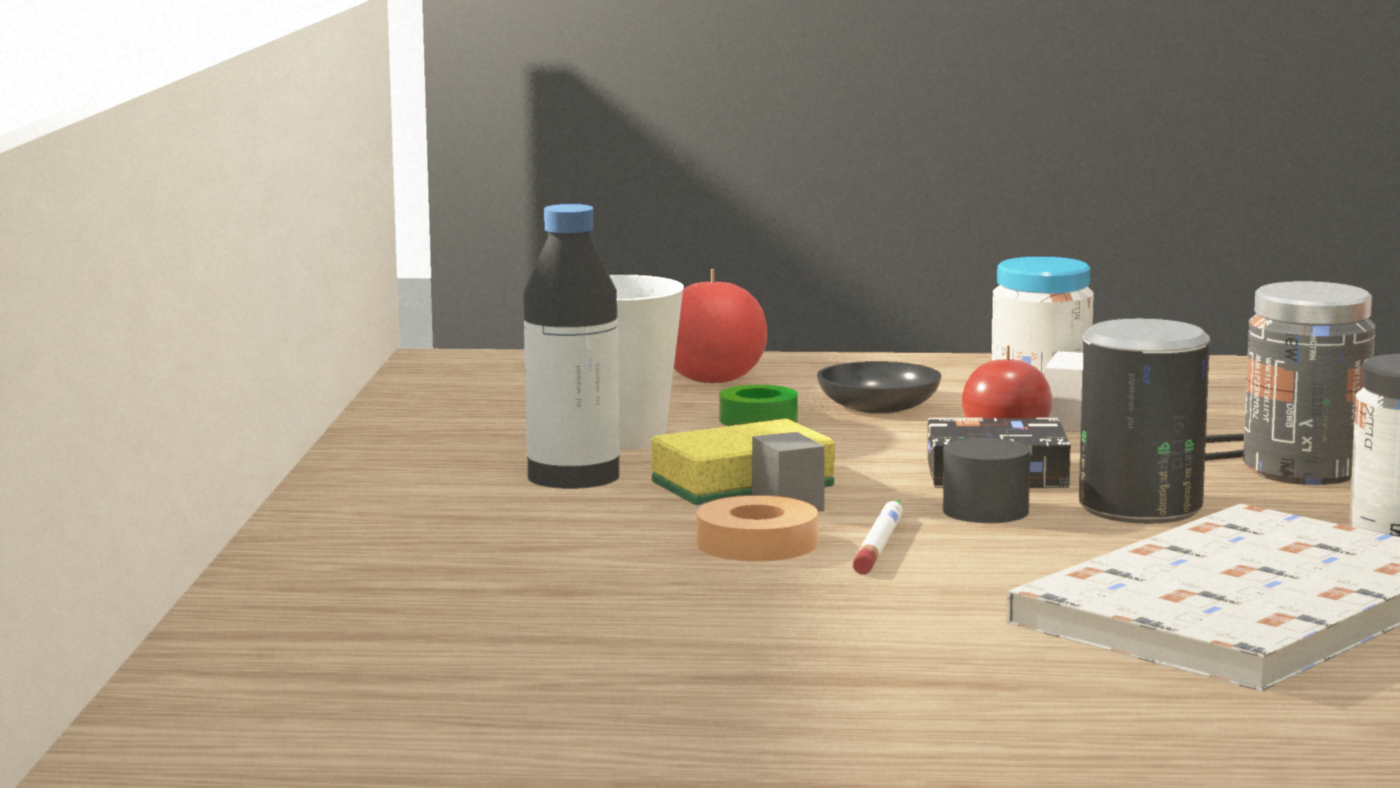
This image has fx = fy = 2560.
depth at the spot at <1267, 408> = 1.59 m.
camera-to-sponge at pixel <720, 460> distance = 1.56 m.
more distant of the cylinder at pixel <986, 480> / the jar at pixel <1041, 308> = The jar.
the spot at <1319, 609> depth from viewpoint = 1.30 m.
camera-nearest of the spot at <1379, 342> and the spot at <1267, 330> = The spot at <1267, 330>.
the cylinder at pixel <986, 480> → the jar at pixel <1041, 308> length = 0.29 m.
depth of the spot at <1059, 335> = 1.77 m.
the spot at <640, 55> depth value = 2.20 m.
